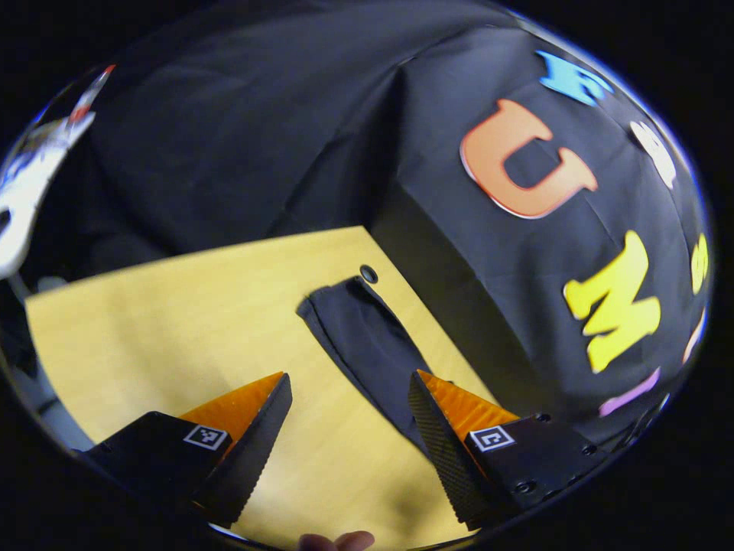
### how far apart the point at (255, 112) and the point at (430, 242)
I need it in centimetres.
57.0 centimetres

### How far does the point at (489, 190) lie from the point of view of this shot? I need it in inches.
19.6 inches

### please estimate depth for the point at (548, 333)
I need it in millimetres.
484 millimetres

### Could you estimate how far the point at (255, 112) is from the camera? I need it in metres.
0.409 metres

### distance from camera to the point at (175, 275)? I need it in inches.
9.2 inches

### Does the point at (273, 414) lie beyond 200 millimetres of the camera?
No

